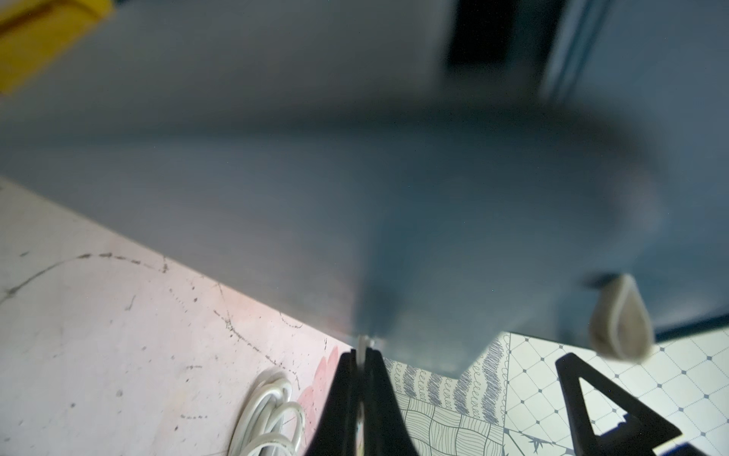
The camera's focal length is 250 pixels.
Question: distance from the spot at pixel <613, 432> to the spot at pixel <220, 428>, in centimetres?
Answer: It comes to 28.6 centimetres.

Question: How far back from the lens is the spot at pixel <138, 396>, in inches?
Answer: The camera is 4.9 inches from the spot at pixel <138, 396>.

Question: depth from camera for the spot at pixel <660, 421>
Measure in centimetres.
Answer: 17.7 centimetres.

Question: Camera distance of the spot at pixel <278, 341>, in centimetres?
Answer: It's 22.6 centimetres away.

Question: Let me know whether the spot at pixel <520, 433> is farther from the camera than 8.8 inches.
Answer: Yes.

